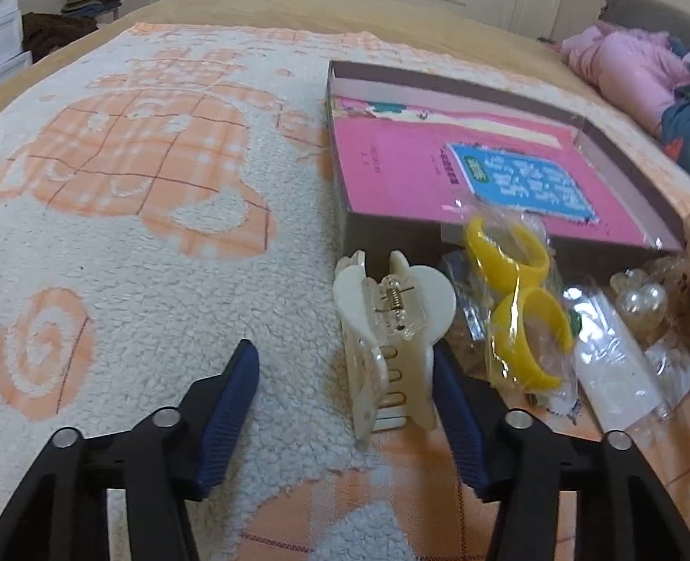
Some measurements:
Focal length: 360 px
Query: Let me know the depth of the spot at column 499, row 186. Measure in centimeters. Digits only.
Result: 24.2
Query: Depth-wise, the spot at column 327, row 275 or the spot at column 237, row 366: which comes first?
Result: spot at column 237, row 366
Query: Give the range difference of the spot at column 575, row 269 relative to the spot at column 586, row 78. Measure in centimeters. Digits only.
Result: -64.5
